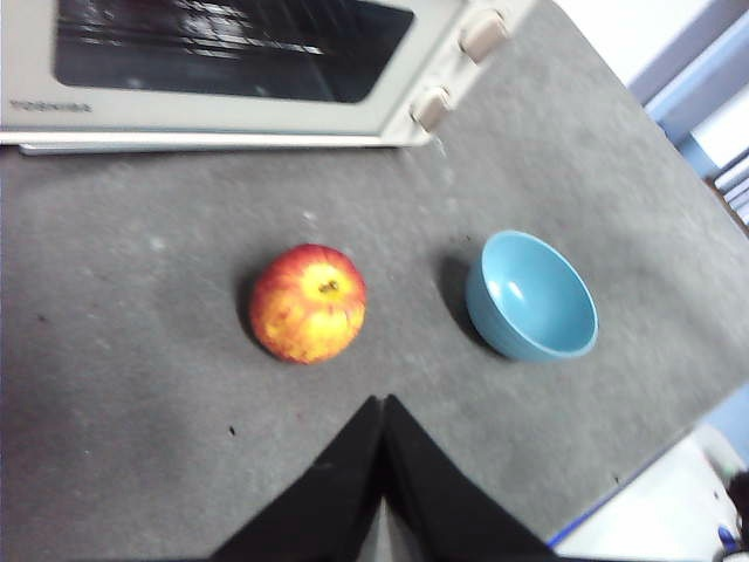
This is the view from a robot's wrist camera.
1. State whether the empty blue bowl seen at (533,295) appears left or right of the gripper.
right
2. Approach-axis distance from fingertips to the empty blue bowl, please.
14.3 inches
